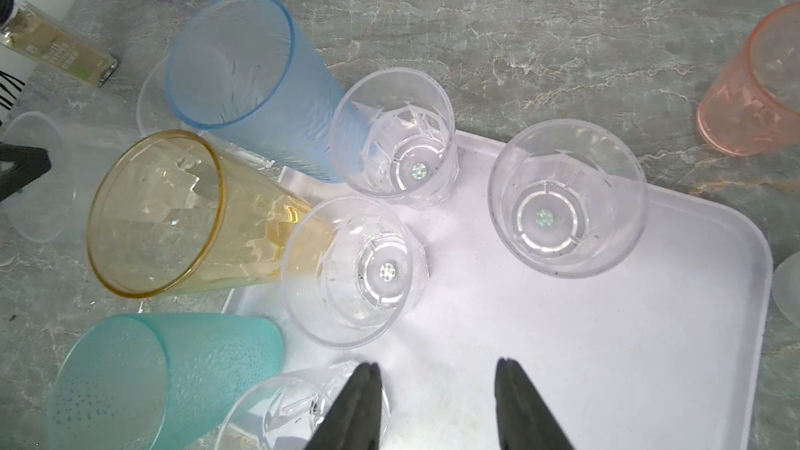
To retreat from the pale lavender rectangular plastic tray seen at <634, 344>, should a gripper at the image's centre head left or right in the picture?
left
Would nudging the tall frosted blue tumbler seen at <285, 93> a little to the left in the camera's view make the gap between the tall frosted blue tumbler and the gripper larger or smaller?
larger
